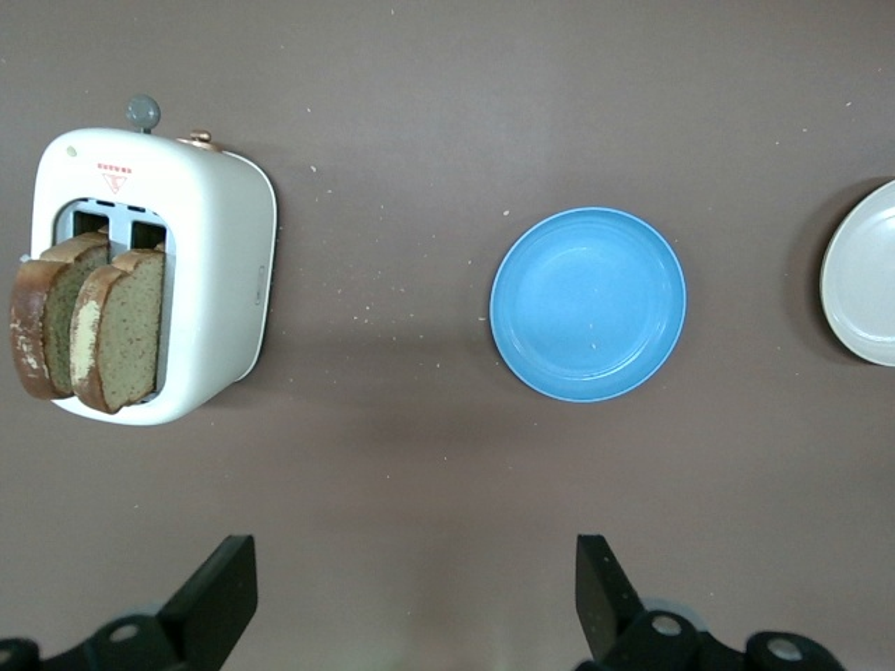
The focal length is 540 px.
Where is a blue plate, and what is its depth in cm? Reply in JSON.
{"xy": [589, 294], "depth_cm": 56.1}
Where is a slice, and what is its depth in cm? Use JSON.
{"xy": [48, 280], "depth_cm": 33.9}
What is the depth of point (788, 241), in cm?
55.6
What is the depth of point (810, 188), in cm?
54.5
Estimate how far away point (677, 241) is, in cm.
55.5
